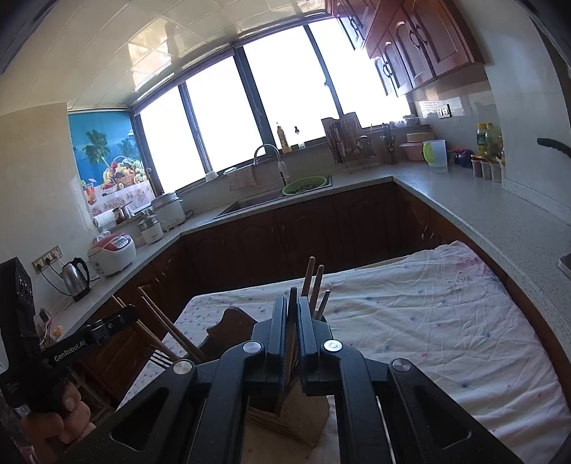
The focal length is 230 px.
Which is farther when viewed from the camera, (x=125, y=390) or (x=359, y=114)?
(x=359, y=114)

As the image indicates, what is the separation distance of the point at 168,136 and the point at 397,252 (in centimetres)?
233.4

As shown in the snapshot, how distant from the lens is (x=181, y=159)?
6.769 ft

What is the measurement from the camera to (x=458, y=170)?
859 mm

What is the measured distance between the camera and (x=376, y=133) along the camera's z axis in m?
1.38

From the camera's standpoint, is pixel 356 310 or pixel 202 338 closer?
pixel 356 310

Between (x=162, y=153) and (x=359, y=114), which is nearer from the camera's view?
(x=359, y=114)

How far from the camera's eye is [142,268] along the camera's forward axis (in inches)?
43.53

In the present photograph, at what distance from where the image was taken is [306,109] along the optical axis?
1.71m

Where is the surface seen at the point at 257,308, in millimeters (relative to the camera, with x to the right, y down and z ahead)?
(-65, 177, 498)

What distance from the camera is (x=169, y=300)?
1245 millimetres

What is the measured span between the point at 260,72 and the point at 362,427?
2.21 m

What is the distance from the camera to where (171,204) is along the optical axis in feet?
5.72

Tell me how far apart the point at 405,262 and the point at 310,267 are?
406 mm

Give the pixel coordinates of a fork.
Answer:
(159, 357)

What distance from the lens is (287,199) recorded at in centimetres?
128.5

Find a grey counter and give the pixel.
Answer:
(484, 212)

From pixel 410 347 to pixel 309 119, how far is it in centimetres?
184.8

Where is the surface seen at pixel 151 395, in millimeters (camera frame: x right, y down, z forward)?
(-44, 52, 48)
